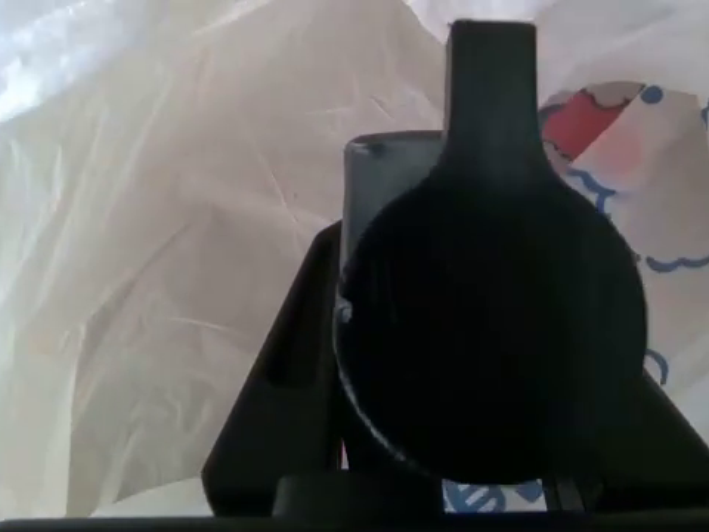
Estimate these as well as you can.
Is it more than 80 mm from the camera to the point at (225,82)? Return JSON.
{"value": true}
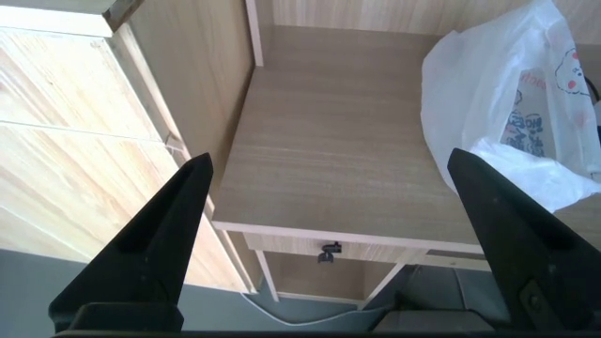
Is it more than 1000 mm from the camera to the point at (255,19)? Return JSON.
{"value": false}
